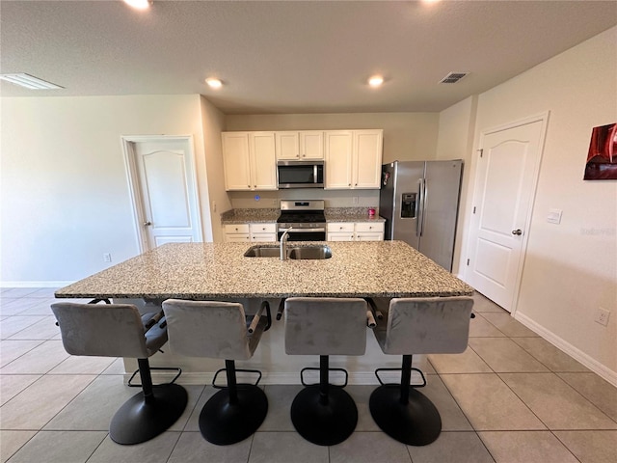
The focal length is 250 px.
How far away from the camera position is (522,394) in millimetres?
1727

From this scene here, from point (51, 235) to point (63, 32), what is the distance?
290 cm

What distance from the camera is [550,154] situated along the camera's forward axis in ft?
7.31

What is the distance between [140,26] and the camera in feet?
5.52

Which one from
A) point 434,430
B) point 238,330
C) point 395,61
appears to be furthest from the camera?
point 395,61

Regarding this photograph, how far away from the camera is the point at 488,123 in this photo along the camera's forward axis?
2990mm

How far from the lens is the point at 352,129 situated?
3.87 metres

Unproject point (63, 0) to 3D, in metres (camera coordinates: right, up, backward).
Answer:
(-1.43, 1.34, -1.43)

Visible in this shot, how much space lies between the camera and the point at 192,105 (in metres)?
3.04

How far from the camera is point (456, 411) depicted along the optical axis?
63.0 inches

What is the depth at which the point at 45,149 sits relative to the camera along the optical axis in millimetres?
3184

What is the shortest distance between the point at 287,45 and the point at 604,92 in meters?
2.40

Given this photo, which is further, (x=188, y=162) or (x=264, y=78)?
(x=188, y=162)

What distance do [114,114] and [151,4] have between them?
2.19 m

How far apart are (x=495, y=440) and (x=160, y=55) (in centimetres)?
360

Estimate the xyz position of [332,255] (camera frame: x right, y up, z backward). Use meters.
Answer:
(0.19, -0.19, -1.96)

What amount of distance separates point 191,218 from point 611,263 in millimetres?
4194

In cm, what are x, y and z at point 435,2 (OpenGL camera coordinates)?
(76, 137, -147)

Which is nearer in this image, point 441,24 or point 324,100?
point 441,24

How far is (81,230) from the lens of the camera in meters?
3.42

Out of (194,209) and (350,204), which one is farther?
(350,204)

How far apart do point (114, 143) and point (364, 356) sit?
3807mm

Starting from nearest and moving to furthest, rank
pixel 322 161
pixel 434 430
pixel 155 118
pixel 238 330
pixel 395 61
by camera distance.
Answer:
pixel 238 330 → pixel 434 430 → pixel 395 61 → pixel 155 118 → pixel 322 161
